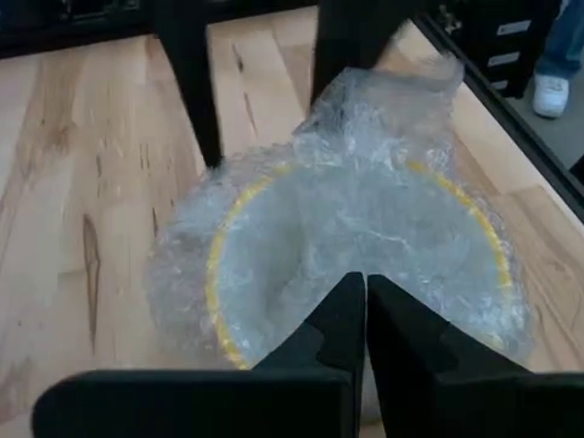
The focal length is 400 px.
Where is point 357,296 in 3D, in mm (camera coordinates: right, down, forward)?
(15, 17, 88)

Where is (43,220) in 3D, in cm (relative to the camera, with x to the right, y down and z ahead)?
(-16.0, 0.1, 27.2)

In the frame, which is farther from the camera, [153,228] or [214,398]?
[153,228]

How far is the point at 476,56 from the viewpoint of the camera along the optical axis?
493 mm

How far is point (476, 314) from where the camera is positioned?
0.097 metres

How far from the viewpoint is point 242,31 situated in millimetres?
393

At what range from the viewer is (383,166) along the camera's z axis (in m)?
0.120

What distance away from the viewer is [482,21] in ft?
1.504

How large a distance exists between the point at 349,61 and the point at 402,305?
8.7 centimetres

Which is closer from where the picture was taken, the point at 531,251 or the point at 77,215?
the point at 531,251

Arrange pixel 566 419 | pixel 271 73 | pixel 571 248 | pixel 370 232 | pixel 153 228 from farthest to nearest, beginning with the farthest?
1. pixel 271 73
2. pixel 153 228
3. pixel 571 248
4. pixel 370 232
5. pixel 566 419

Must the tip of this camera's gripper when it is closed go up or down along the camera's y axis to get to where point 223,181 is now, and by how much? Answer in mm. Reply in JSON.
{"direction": "up", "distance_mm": 33}

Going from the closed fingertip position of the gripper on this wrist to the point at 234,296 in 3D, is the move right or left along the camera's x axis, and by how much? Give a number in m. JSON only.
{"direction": "left", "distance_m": 0.038}

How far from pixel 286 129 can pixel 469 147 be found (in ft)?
0.440

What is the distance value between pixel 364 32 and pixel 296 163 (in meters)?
0.049

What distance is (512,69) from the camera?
519 millimetres

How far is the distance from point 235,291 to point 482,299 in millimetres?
68

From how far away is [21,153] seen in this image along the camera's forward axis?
1.031 ft

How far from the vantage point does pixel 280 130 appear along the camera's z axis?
0.300 m

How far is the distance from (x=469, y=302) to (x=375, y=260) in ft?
0.092

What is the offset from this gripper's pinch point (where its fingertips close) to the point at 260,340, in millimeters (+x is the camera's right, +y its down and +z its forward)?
(-30, 13, 1)

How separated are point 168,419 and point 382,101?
0.380 ft

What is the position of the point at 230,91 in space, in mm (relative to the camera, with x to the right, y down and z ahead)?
(-50, -105, 335)

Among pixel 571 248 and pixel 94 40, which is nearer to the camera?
pixel 571 248

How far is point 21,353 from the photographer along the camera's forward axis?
0.218 metres

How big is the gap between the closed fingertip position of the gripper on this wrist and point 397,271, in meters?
0.010

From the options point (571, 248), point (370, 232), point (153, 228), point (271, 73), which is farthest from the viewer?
point (271, 73)
